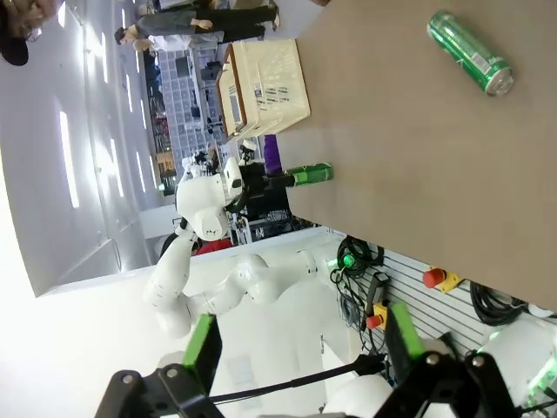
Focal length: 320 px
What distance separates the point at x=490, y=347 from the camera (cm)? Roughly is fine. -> 44 cm.
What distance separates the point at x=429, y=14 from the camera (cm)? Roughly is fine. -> 38 cm.
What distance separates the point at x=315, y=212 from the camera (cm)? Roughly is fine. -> 103 cm.
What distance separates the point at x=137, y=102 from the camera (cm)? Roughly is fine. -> 601 cm.
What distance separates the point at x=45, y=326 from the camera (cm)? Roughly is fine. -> 172 cm.
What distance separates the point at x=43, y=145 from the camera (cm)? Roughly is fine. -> 220 cm.
